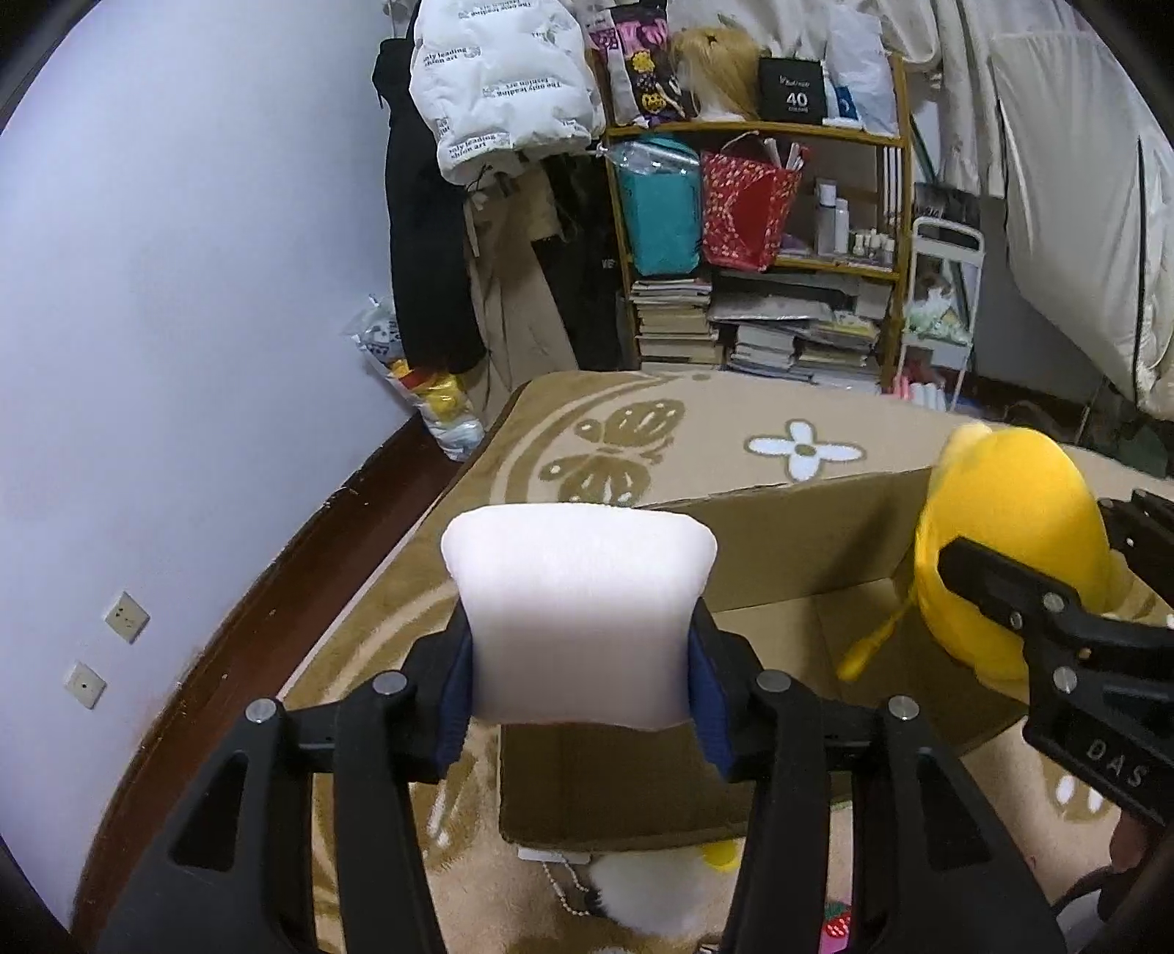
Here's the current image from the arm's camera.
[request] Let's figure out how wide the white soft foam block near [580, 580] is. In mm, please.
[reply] 51 millimetres
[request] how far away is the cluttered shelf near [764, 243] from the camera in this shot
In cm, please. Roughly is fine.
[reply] 80 centimetres
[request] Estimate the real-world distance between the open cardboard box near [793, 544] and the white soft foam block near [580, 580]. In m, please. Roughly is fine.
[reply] 0.17 metres
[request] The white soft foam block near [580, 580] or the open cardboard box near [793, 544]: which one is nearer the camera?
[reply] the white soft foam block
